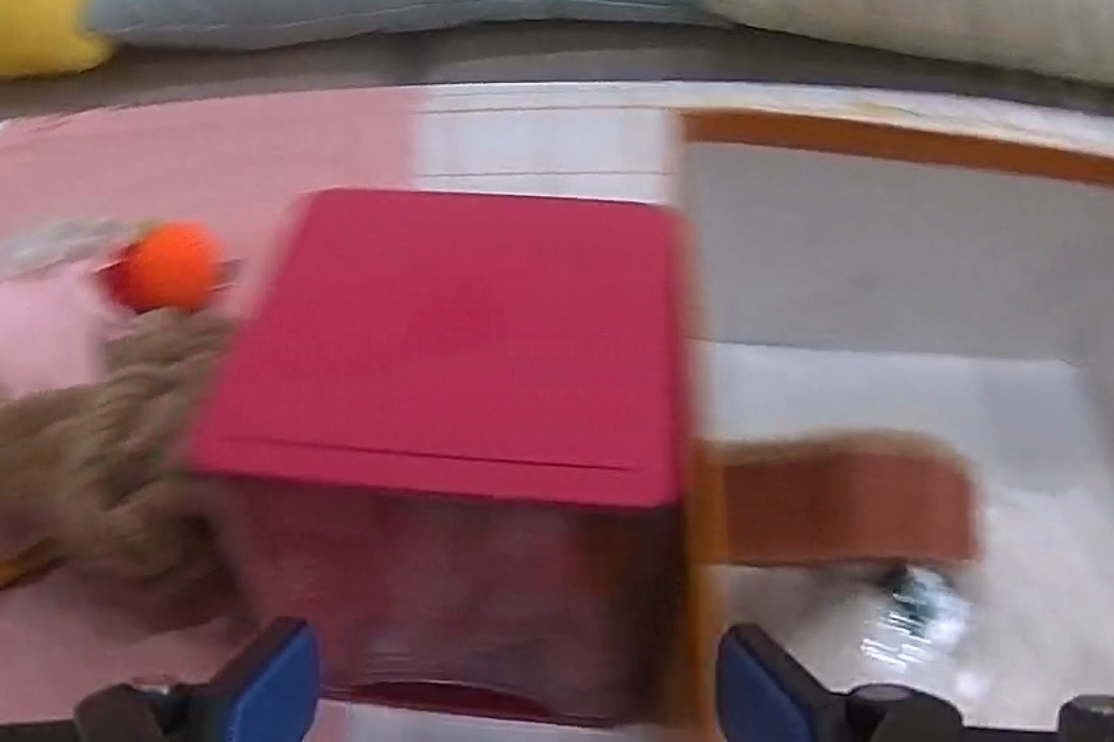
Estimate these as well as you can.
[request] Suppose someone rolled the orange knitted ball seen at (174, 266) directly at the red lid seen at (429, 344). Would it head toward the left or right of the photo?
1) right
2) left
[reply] 1)
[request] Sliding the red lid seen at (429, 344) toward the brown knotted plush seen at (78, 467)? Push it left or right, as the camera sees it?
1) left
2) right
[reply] 1)
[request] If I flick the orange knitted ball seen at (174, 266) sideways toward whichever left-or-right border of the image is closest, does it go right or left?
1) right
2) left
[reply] 2)
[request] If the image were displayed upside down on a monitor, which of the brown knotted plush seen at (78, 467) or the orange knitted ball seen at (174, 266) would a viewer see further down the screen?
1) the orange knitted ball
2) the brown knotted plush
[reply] 1)
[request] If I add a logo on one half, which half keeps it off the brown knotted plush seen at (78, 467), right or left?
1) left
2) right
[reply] 2)
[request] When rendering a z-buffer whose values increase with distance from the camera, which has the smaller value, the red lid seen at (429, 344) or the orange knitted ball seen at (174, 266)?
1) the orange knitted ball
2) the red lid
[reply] 2)
